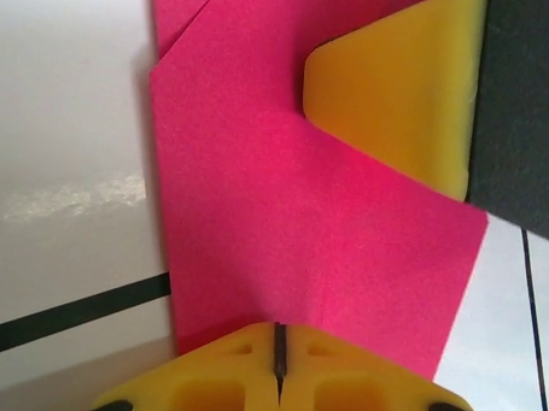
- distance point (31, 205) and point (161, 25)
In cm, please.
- about 3.7 centimeters
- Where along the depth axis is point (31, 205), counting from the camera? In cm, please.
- about 7.1 centimeters
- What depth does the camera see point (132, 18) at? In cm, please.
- about 8.0 centimeters
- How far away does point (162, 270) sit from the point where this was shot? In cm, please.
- about 8.4 centimeters
